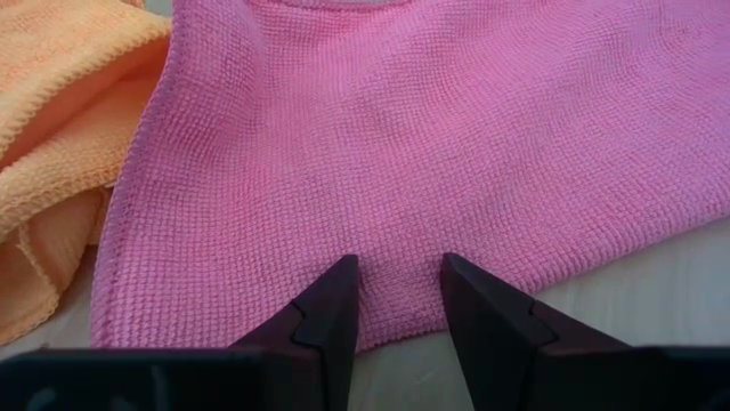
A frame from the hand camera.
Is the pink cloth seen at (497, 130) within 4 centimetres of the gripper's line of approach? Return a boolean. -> False
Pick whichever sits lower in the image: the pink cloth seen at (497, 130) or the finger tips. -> The finger tips.
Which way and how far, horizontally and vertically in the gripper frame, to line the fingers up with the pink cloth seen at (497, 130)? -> Right: 33 millimetres, up: 38 millimetres.
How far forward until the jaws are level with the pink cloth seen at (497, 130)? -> 27 millimetres.
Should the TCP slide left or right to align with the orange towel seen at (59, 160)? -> Left.
